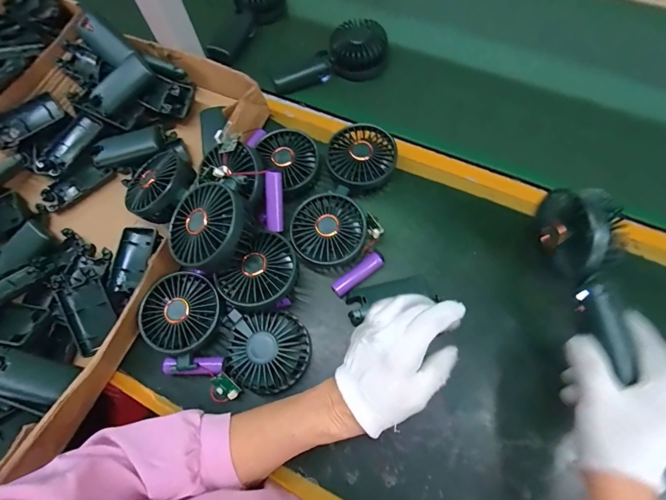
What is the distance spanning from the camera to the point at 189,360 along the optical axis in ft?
1.226

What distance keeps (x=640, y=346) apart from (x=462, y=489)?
8.17 inches

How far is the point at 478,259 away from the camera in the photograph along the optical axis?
16.34 inches

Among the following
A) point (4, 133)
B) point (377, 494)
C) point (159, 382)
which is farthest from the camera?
point (4, 133)

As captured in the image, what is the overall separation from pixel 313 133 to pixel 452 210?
22.2cm

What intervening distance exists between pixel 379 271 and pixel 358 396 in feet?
0.538

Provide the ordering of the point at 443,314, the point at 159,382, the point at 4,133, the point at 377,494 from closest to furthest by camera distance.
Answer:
the point at 443,314, the point at 377,494, the point at 159,382, the point at 4,133

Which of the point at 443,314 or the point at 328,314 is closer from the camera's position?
the point at 443,314

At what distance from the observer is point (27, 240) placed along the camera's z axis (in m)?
0.422

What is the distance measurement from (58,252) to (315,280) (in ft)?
1.072

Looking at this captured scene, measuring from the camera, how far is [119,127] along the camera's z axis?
0.466 metres

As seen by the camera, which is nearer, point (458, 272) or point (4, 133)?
point (458, 272)

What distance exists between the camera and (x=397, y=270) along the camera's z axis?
0.418 m

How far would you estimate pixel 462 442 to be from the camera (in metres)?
0.351

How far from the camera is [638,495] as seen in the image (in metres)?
0.239

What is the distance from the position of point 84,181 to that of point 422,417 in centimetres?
53.0

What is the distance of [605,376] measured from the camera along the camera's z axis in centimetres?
28.2

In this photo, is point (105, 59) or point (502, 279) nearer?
point (502, 279)

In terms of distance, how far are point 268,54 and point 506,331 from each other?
0.554 metres

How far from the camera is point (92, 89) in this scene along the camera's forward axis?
1.542 ft

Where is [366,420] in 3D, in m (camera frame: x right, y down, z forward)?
(0.028, 0.143, 0.292)

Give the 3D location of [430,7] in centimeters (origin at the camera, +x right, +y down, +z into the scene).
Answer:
(19.5, -48.6, 69.8)

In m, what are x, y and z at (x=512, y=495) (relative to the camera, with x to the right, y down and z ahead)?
(0.173, 0.237, 0.337)
